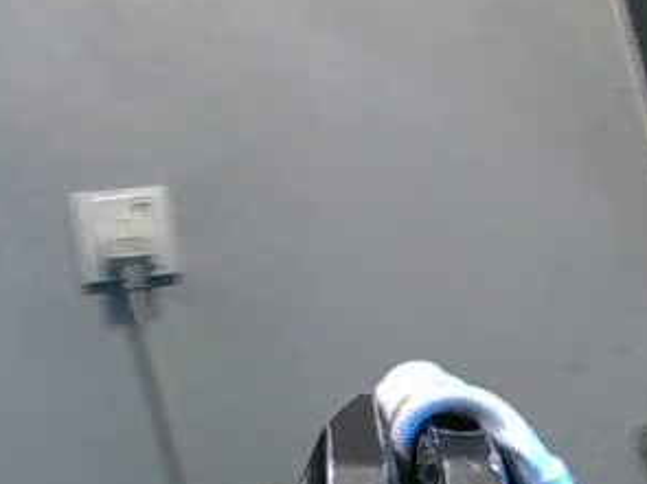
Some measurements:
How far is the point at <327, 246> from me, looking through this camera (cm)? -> I'd say 85.8 centimetres.
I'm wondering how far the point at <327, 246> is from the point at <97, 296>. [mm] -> roughly 219 millimetres
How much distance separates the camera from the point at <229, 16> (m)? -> 0.903 metres.
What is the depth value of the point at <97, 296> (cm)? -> I'd estimate 78.7 centimetres.
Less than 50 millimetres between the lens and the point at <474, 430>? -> No
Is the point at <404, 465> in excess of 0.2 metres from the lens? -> No
